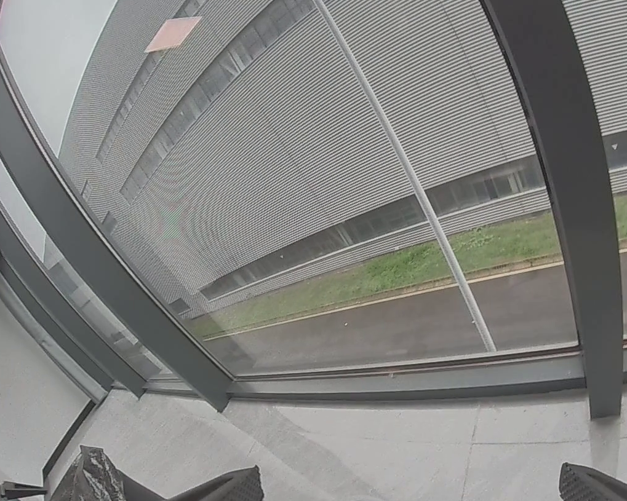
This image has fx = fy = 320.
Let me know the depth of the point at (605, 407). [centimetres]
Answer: 38.5 centimetres.
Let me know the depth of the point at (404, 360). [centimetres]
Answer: 81.3 centimetres.
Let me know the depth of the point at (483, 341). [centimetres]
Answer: 65.3 centimetres.
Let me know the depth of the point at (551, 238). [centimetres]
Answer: 46.2 centimetres.
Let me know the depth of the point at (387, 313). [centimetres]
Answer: 74.4 centimetres.
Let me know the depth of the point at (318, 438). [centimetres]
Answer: 85.1 centimetres.
